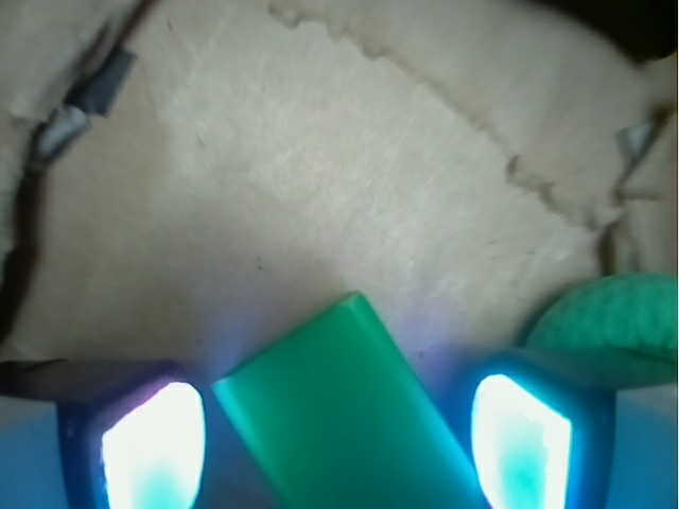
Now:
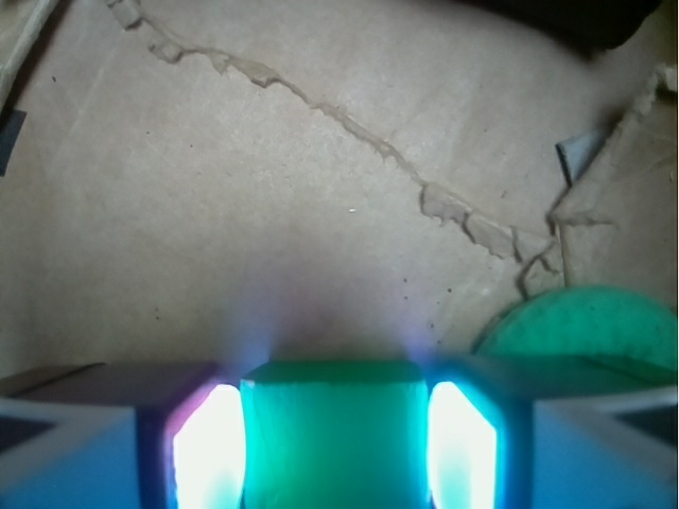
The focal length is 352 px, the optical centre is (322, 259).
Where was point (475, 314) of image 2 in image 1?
[552, 275]
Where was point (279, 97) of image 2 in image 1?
[386, 69]
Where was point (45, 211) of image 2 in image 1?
[150, 156]
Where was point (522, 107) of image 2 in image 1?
[592, 98]
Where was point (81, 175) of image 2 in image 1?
[192, 124]
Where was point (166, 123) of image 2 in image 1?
[280, 83]
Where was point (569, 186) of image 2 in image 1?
[631, 166]
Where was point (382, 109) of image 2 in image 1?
[477, 88]
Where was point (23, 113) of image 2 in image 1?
[134, 56]
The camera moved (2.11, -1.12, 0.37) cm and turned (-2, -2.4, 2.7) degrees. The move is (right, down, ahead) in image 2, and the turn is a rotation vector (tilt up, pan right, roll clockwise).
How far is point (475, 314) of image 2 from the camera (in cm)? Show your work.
In image 1: (552, 275)
Lens distortion: too large to triangulate
Estimated depth ≈ 6.2 cm
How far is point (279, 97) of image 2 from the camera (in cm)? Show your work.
In image 1: (386, 69)
Lens distortion: small
With the camera's turn undone = (386, 69) rotated by (2, 2.4, -2.7) degrees = (393, 48)
Parallax in x = 393 - 279 = 114 px
Pixels from centre = 393 - 322 = 71 px
Depth = (focal length * move right - pixels from centre * move ahead) / parallax = (352 * 2.11 - 71 * 0.37) / 114 = (742.72 - 26.27) / 114 = 716.45 / 114 = 6.3 cm
